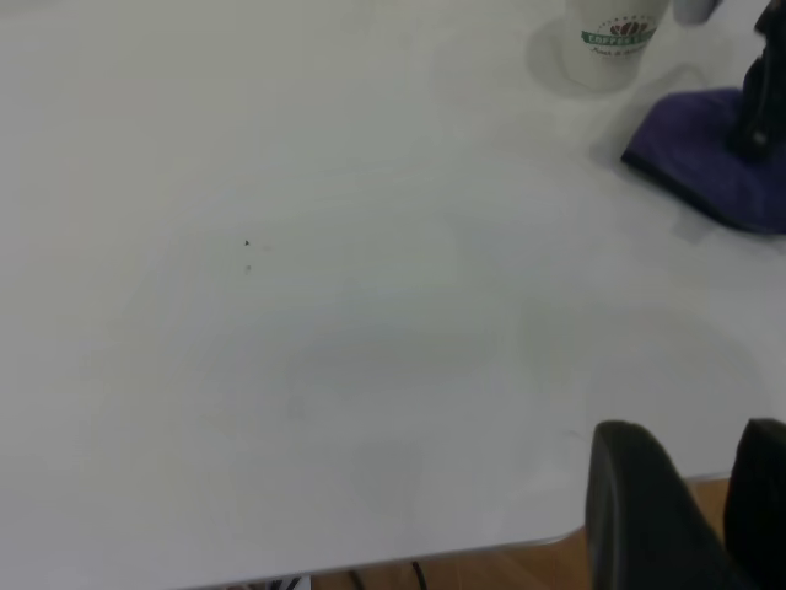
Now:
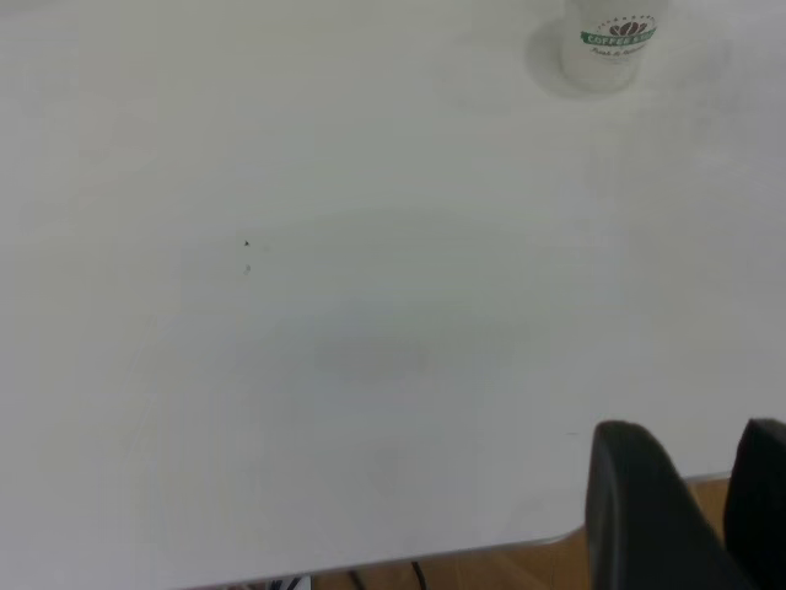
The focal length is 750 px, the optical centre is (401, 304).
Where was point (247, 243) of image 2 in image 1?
[247, 243]
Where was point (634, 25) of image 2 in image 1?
[634, 25]
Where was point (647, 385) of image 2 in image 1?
[648, 385]
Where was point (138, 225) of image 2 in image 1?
[137, 224]
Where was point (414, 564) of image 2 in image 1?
[414, 565]
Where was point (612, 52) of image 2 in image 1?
[613, 51]
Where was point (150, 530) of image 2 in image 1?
[149, 530]
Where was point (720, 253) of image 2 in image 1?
[720, 254]
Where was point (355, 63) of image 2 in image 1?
[355, 62]
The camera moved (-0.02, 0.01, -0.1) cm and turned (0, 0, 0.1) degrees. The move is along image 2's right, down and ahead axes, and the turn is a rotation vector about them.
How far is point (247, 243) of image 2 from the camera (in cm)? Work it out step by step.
In image 1: (247, 243)
Lens distortion: small
Corrected for the turn = (247, 243) rotated by (0, 0, -0.1) degrees = (247, 243)
Parallax in x = 247 - 247 = 0 px, too small to triangulate
Depth ≈ 56.0 cm
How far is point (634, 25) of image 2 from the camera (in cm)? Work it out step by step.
In image 1: (634, 25)
Lens distortion: small
Corrected for the turn = (634, 25) rotated by (0, 0, -0.1) degrees = (634, 25)
Parallax in x = 634 - 634 = 0 px, too small to triangulate
Depth ≈ 55.2 cm
